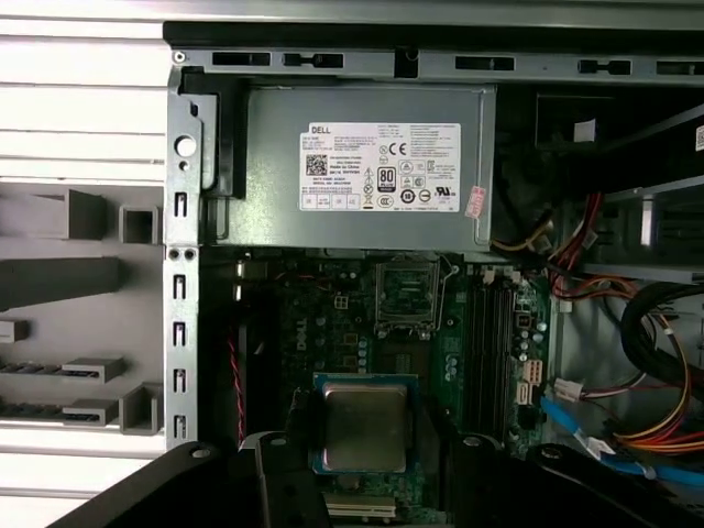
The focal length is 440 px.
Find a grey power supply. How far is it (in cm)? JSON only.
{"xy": [369, 165], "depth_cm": 21.1}
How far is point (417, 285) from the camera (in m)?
0.35
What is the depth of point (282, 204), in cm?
21.3
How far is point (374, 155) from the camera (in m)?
0.21
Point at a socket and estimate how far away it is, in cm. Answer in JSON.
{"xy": [407, 295], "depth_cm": 35.4}
